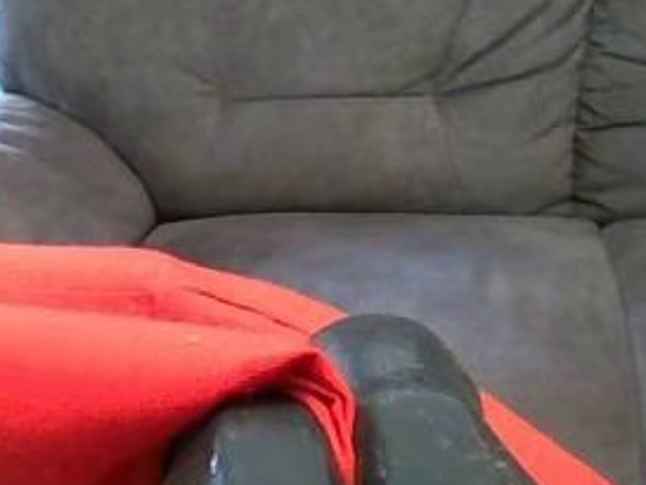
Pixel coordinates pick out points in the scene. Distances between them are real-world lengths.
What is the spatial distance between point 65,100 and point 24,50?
0.238 ft

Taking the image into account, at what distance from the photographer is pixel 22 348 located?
77mm

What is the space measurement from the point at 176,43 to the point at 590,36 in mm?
387

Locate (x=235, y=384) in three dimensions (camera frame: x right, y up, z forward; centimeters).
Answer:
(-0.7, -1.1, 7.3)

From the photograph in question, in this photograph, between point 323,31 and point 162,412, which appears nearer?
point 162,412

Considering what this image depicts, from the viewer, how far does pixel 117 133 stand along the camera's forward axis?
3.232 ft

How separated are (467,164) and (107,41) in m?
0.377

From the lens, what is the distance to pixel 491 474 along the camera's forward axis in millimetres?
67

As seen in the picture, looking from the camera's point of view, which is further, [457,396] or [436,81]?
[436,81]

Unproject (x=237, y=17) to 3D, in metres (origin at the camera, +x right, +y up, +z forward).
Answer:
(-0.086, 0.219, 0.963)

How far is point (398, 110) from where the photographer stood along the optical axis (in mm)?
952

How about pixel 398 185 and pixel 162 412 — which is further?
pixel 398 185

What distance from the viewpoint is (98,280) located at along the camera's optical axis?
3.57 inches

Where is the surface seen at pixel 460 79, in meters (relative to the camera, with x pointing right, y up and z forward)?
(0.124, 0.151, 0.952)

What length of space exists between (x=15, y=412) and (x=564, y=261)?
0.799m

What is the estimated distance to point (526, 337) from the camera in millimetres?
723

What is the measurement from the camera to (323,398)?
0.247 feet

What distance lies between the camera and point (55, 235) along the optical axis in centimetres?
81.8

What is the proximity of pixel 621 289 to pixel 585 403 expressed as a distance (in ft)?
0.551

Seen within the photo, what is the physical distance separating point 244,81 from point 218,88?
0.088 feet

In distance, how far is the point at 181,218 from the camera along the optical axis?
3.267 ft
